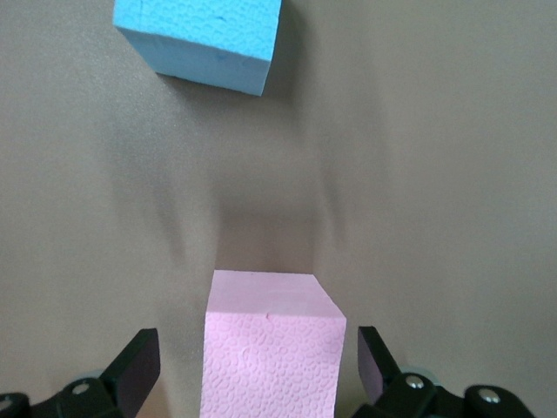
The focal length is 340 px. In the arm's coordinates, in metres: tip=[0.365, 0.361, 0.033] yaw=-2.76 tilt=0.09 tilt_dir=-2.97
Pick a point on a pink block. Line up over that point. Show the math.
Pink block: pixel (271, 348)
Going straight down, the gripper lands at: (258, 333)
Gap right in the picture ≈ 0.004 m
Gap up in the picture ≈ 0.006 m (as if seen from straight overhead; perspective puts the point's pixel below the landing spot)
Picture right, in the arm's axes = (cos(yaw), sin(yaw)) = (cos(-2.76), sin(-2.76)) = (-0.928, -0.372)
Picture up, in the arm's axes = (-sin(yaw), cos(yaw)) = (0.372, -0.928)
Move = gap right × picture right + gap up × picture up = 0.004 × (-0.928, -0.372) + 0.006 × (0.372, -0.928) = (-0.001, -0.007) m
Goal = tip + move = (0.365, 0.361) + (-0.001, -0.007) = (0.364, 0.354) m
Length of the move = √((-0.001)² + (-0.007)²) = 0.007 m
Lined up before moving (within 0.02 m)? 0.007 < 0.02, so yes
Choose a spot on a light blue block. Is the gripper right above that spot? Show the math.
Light blue block: pixel (199, 39)
Going straight down, the gripper lands at: (258, 333)
Gap right in the picture ≈ -0.020 m
Gap up in the picture ≈ 0.129 m
Picture right, in the arm's axes = (cos(yaw), sin(yaw)) = (cos(-2.76), sin(-2.76)) = (-0.928, -0.372)
Picture up, in the arm's axes = (-sin(yaw), cos(yaw)) = (0.372, -0.928)
Move = gap right × picture right + gap up × picture up = -0.020 × (-0.928, -0.372) + 0.129 × (0.372, -0.928) = (0.067, -0.112) m
Goal = tip + move = (0.365, 0.361) + (0.067, -0.112) = (0.432, 0.249) m
Length of the move = √(0.067² + (-0.112)²) = 0.131 m
Lined up (within 0.02 m)? 0.131 ≥ 0.02, so no
